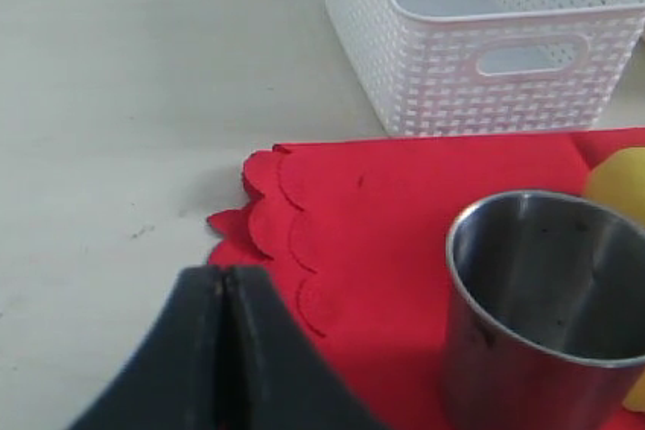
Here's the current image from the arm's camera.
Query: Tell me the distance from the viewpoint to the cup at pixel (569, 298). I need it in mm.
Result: About 292mm.
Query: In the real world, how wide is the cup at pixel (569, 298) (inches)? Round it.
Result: About 4in.
